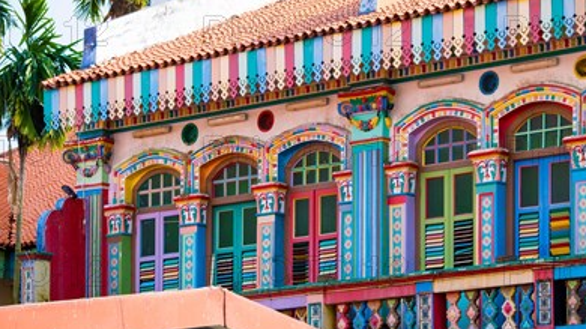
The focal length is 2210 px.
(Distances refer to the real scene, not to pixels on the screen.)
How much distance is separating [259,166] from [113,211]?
2253 millimetres

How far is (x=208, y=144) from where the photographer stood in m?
27.9

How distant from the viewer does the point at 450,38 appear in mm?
25231

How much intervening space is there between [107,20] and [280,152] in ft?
21.9

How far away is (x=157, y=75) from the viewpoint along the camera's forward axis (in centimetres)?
2801

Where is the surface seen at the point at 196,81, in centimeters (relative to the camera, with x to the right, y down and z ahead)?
(-121, -103, 2763)

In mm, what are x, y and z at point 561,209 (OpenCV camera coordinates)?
(3002, 505, 24639)

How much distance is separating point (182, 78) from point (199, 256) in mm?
2236

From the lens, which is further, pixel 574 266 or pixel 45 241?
pixel 45 241

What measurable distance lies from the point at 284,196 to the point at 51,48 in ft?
25.8

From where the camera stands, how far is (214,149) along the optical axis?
27.9 metres

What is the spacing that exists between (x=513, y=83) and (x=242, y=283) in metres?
4.53

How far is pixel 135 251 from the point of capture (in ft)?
93.2

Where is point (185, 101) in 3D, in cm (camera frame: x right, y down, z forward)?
(-135, -79, 2771)

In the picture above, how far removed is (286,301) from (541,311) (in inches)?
145

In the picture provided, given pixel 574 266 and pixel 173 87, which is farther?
pixel 173 87

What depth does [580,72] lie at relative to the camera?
80.9 ft

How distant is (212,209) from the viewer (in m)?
27.9

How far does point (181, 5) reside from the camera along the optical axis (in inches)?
1213

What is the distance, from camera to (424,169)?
2600cm

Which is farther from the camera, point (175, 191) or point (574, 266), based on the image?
point (175, 191)
